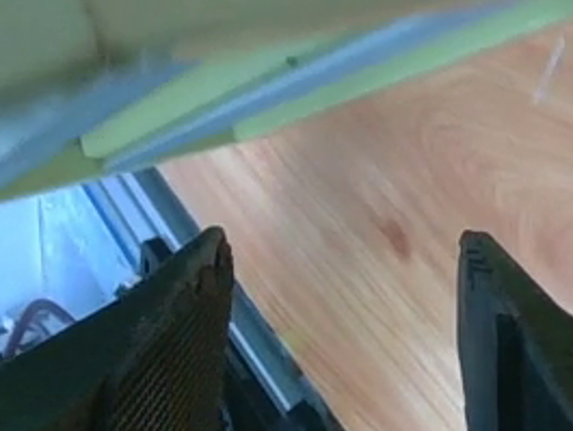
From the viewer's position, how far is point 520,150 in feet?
0.86

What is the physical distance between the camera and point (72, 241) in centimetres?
70.5

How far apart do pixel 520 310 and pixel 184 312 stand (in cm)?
3.8

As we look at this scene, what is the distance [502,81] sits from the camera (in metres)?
0.26

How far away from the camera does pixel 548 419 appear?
76mm

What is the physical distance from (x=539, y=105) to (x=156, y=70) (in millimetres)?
164

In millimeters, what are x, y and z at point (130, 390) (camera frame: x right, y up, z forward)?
(-14, -16, 90)

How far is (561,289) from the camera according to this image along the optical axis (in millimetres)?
264

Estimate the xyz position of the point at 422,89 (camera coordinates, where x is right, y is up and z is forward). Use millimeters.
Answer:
(45, 40, 295)

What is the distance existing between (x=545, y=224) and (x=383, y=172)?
8.0 centimetres

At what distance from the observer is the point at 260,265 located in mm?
443

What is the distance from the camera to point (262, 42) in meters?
0.11

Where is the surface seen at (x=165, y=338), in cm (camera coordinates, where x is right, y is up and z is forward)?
(-1.2, -1.3, 10.3)

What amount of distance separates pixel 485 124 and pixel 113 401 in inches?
8.09

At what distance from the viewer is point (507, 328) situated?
9.9 centimetres

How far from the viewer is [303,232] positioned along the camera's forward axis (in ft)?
1.30
